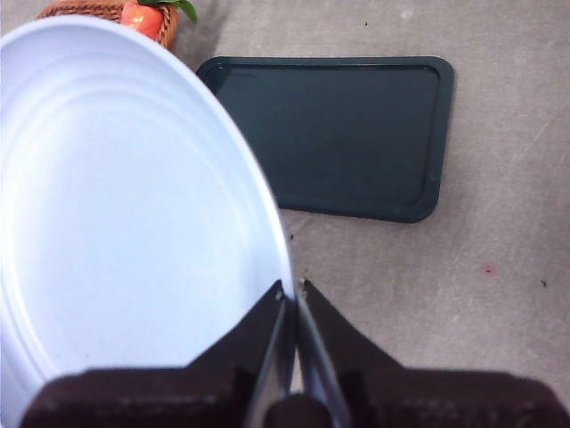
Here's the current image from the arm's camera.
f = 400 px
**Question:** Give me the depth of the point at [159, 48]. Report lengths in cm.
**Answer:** Roughly 14 cm

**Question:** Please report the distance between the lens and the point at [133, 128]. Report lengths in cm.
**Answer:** Roughly 16 cm

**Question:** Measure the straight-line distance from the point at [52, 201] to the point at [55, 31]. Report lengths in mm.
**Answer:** Roughly 74 mm

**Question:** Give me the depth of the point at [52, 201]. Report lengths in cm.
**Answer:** Roughly 18 cm

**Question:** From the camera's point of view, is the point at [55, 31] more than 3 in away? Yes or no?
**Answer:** Yes

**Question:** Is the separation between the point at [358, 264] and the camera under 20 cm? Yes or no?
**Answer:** No

